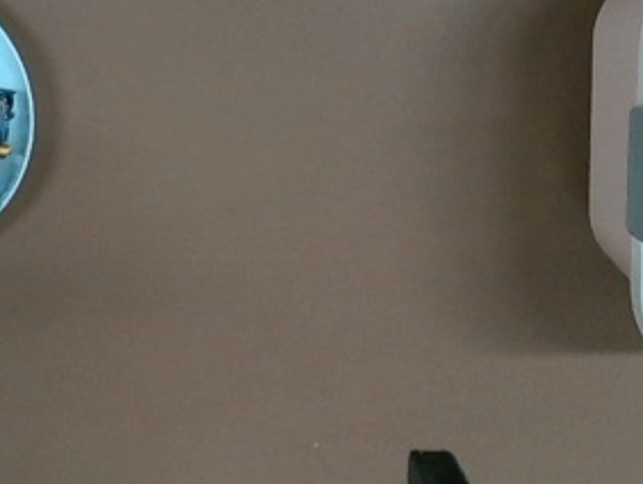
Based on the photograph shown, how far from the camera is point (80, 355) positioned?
59.4 centimetres

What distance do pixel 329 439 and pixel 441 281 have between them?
13.3 cm

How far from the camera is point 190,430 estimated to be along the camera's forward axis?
617mm

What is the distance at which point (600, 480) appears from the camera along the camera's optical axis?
65.3 centimetres

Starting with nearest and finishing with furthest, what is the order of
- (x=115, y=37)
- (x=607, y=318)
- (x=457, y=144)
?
(x=115, y=37) → (x=457, y=144) → (x=607, y=318)

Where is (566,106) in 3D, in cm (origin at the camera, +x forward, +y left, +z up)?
(57.6, -15.3, 8.7)

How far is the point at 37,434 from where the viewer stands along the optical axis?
0.608 metres

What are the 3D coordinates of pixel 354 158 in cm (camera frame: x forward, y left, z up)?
(57.3, -2.0, 5.4)

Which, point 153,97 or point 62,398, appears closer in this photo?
point 153,97

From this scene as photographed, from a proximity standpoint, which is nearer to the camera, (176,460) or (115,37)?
(115,37)

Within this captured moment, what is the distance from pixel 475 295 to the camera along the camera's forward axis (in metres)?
0.607

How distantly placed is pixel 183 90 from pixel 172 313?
15.0 centimetres

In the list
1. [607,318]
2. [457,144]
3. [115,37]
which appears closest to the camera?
[115,37]

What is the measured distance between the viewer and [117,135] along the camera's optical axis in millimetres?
554

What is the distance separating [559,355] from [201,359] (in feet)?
0.783

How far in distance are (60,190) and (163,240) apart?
75mm

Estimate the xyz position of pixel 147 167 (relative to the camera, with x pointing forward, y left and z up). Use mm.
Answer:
(562, 113, 48)

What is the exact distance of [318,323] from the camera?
1.977 feet

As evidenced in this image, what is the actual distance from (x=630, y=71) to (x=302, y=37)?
19.6 cm

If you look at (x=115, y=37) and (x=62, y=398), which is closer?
(x=115, y=37)

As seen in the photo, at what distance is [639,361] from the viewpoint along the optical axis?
63.0 centimetres

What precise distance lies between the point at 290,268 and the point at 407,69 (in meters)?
0.149

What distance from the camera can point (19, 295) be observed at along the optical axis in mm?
578
